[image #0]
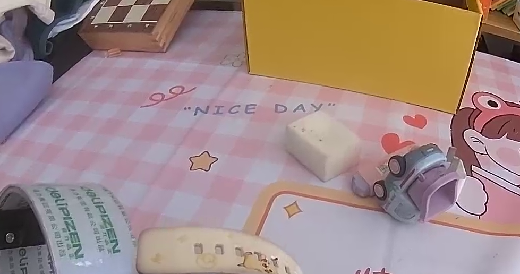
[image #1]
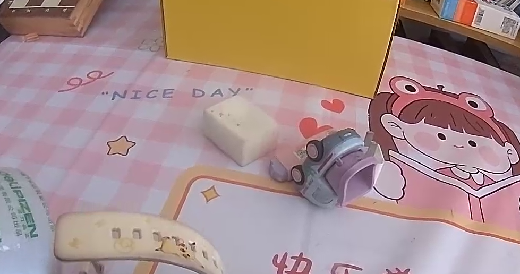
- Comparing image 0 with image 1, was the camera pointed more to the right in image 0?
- no
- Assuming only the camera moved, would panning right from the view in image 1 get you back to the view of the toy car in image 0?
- no
